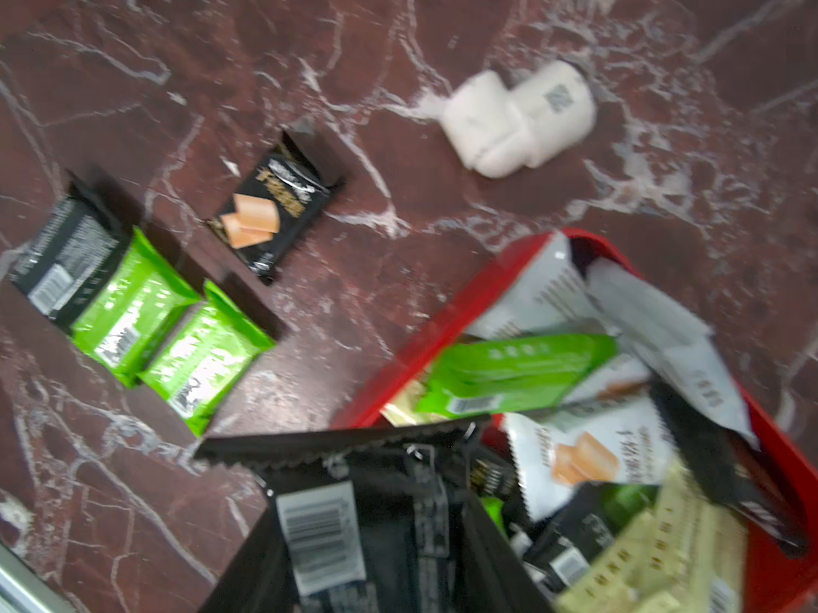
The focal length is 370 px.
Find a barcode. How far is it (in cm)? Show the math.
Pixel: (317, 512)
Edges: (287, 546), (358, 531)
Span in the image = √((358 - 287)² + (546 - 531)²) = 73 px
True span ≈ 1.5 cm
Distance = focal length · true span / span in the image = 370 · 1.5 / 73 = 7.6 cm
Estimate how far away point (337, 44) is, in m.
0.21
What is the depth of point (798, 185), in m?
0.20
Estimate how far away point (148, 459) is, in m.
0.25
